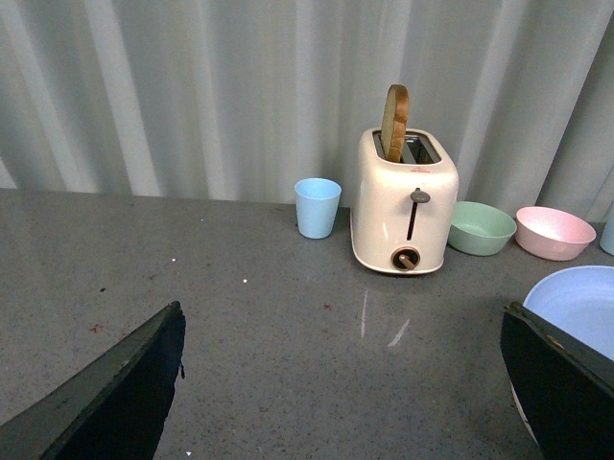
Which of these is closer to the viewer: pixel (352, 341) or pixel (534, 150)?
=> Closer: pixel (352, 341)
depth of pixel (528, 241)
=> Pixel (528, 241) sits about 64.5 centimeters away.
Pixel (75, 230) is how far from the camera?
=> It's roughly 65.6 centimeters from the lens.
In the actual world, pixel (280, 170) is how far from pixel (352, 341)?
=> It comes to 38.8 centimeters.
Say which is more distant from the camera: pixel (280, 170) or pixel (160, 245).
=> Pixel (280, 170) is further away.
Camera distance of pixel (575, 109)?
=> Somewhere near 64.7 centimeters.
